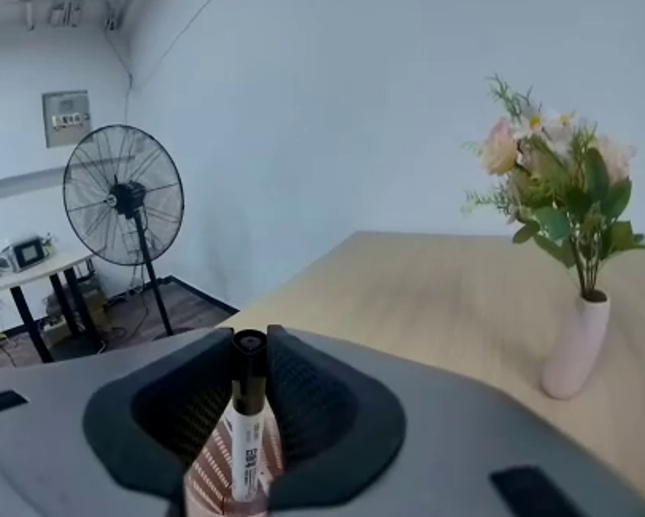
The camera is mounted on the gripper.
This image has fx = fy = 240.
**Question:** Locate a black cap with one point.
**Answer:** x=250, y=371

